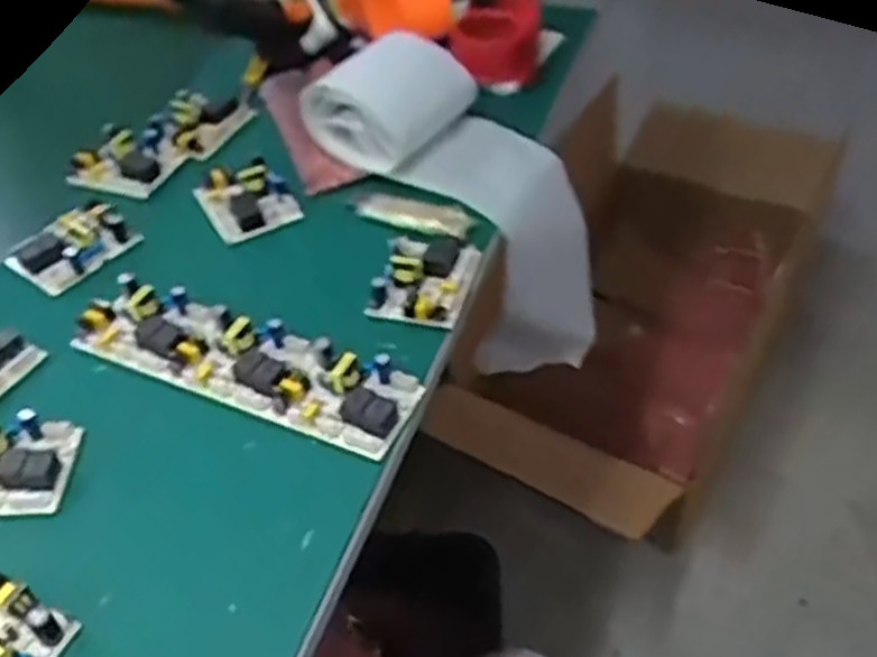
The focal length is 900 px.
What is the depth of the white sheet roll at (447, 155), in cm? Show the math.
Edge pixels: (359, 52), (582, 364)
Physical size ≈ 34.8 cm
Size in pixels = √((582 - 359)² + (364 - 52)²) = 384 px
Distance from the camera = focal length × physical size / size in pixels = 900 × 34.8 / 384 = 81.6 cm
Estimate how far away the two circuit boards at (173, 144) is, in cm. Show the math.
Edge pixels: (93, 190), (237, 97)
Physical size ≈ 15.0 cm
Size in pixels = √((237 - 93)² + (190 - 97)²) = 171 px
Distance from the camera = focal length × physical size / size in pixels = 900 × 15.0 / 171 = 78.9 cm
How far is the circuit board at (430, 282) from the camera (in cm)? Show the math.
Edge pixels: (371, 279), (465, 300)
Physical size ≈ 6.8 cm
Size in pixels = √((465 - 371)² + (300 - 279)²) = 96 px
Distance from the camera = focal length × physical size / size in pixels = 900 × 6.8 / 96 = 63.8 cm
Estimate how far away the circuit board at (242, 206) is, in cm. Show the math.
Edge pixels: (203, 213), (286, 182)
Physical size ≈ 7.1 cm
Size in pixels = √((286 - 203)² + (213 - 182)²) = 89 px
Distance from the camera = focal length × physical size / size in pixels = 900 × 7.1 / 89 = 71.8 cm
